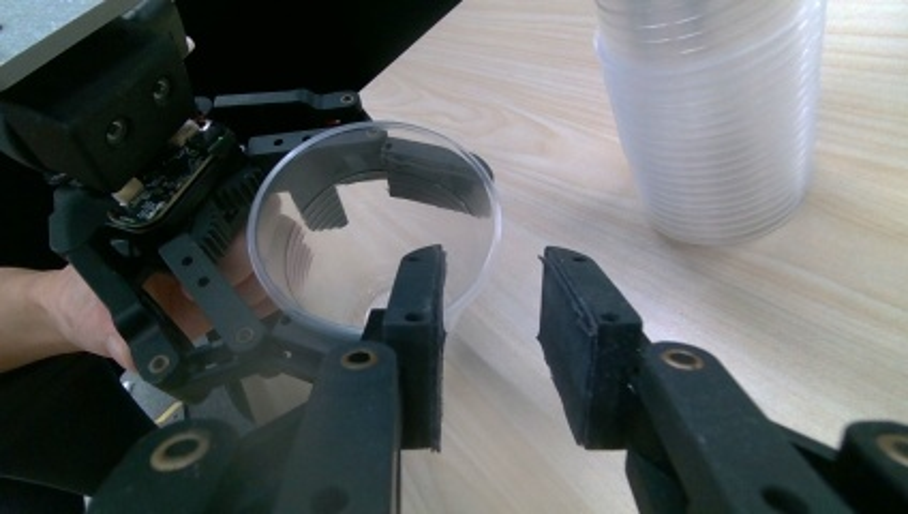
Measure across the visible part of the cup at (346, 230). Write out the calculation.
True span ~ 7.5 cm
Opposite edges: (250, 239), (499, 218)
Span in the image = sqrt((499 - 250)**2 + (239 - 218)**2) = 250 px
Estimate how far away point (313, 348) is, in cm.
12.0
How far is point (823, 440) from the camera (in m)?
0.15
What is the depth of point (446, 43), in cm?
47.8
